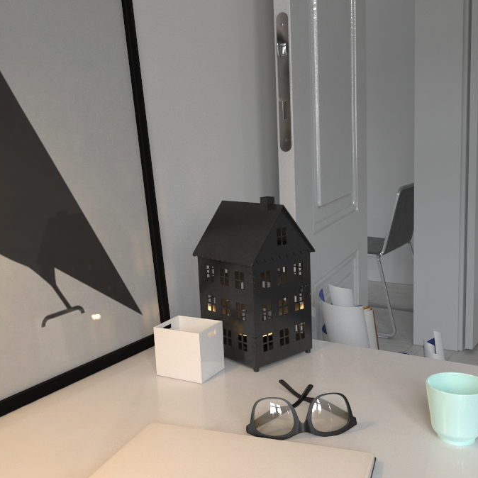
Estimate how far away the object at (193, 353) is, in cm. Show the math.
Opposite edges: (155, 349), (223, 349)
Actual size ≈ 10.1 cm
Apparent size = 223 − 155 = 68 px
Focal length ≈ 630 px
Depth = focal length × actual size / apparent size = 630 × 10.1 / 68 = 93.6 cm
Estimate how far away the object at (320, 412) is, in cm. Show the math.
Opposite edges: (246, 426), (355, 418)
Actual size ≈ 13.0 cm
Apparent size = √((355 − 246)² + (426 − 418)²) = 109 px
Depth = focal length × actual size / apparent size = 630 × 13.0 / 109 = 75.1 cm
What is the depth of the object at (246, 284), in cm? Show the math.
Opposite edges: (255, 202), (255, 370)
Actual size ≈ 26.0 cm
Apparent size = 370 − 202 = 168 px
Depth = focal length × actual size / apparent size = 630 × 26.0 / 168 = 97.5 cm
